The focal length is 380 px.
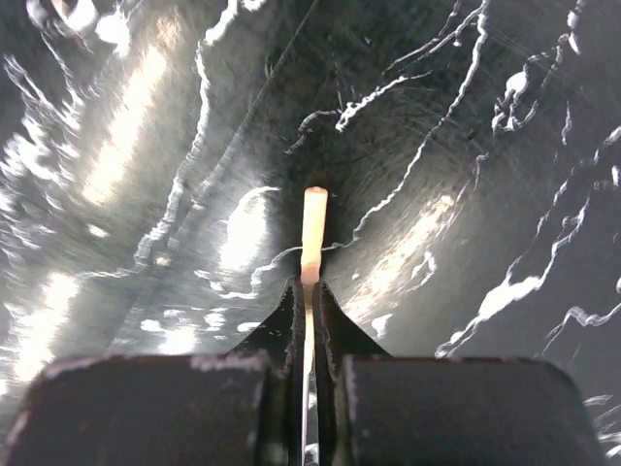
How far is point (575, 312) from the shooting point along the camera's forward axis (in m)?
0.162

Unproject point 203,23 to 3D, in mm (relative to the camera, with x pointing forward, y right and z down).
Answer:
(118, -35, -67)

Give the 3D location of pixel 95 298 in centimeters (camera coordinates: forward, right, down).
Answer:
(16.5, -9.6, 2.7)

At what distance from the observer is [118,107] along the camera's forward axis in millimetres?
130

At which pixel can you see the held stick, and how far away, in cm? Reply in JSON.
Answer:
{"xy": [312, 223], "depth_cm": 13.9}

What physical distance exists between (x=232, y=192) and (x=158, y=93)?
4.1 cm

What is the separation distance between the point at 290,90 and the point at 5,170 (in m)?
0.111

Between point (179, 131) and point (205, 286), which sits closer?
point (179, 131)

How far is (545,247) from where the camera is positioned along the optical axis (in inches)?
5.87

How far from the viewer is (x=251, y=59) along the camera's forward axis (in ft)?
0.401

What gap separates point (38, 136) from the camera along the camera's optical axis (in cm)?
13.5

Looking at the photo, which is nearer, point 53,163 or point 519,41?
point 519,41

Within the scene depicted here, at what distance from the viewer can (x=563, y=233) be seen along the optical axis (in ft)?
0.480

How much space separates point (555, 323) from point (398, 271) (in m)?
0.076

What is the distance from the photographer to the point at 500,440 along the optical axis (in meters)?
0.030

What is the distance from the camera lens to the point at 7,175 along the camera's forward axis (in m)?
0.141

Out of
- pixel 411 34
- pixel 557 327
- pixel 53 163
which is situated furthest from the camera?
pixel 557 327

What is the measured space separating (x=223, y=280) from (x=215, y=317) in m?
0.021
